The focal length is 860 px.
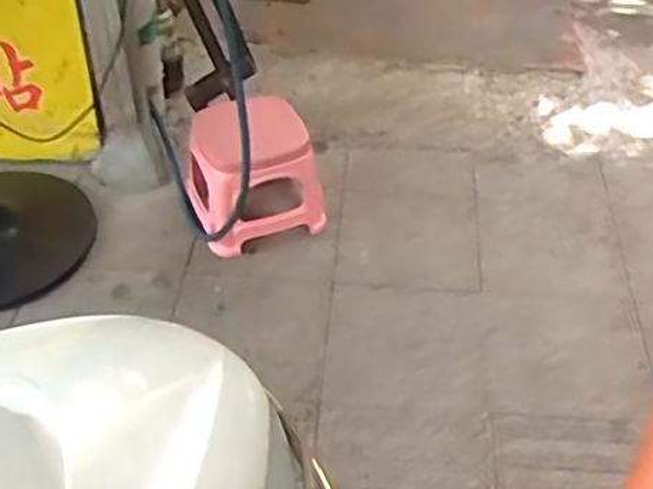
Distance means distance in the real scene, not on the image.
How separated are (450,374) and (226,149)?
1.970 ft

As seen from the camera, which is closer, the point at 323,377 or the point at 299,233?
the point at 323,377

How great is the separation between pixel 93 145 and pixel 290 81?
49.2 cm

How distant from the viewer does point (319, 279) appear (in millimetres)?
1647

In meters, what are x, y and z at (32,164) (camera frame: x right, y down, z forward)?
(-0.623, -0.170, 1.833)

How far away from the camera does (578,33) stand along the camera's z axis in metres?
2.249

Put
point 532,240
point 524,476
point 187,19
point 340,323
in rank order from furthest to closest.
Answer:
point 187,19 > point 532,240 > point 340,323 > point 524,476

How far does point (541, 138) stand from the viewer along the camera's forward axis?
199.0cm

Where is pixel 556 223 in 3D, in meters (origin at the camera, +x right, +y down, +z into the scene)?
(0.496, -0.044, 1.834)

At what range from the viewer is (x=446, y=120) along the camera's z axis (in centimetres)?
201.1

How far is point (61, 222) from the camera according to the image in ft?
5.535

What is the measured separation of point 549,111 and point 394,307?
73.3 centimetres

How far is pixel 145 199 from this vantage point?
177.7 cm

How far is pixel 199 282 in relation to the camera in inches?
64.14

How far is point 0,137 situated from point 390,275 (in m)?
0.886

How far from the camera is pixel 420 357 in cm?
152.8

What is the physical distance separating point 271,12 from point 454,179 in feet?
2.506

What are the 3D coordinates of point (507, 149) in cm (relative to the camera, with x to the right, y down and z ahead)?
(41.5, -21.7, 196.4)

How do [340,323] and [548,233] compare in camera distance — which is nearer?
[340,323]

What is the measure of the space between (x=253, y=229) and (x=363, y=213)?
0.791ft

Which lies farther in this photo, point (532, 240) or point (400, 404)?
point (532, 240)

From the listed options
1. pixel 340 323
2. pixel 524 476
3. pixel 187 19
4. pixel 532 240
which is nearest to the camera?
pixel 524 476

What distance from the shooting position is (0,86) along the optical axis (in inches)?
68.23
